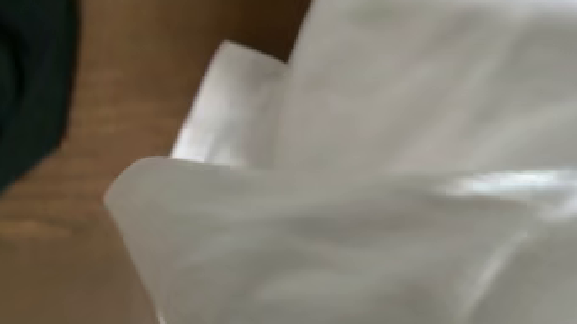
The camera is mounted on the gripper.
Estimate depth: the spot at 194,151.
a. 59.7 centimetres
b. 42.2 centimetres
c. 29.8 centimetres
c. 29.8 centimetres
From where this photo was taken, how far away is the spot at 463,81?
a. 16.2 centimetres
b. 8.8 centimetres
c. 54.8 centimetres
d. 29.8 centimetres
d. 29.8 centimetres
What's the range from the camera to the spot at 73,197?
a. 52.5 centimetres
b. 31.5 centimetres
b. 31.5 centimetres
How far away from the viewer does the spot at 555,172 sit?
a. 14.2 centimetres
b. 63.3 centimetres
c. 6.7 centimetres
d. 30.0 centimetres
d. 30.0 centimetres
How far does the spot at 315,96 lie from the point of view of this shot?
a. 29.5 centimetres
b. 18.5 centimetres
a. 29.5 centimetres
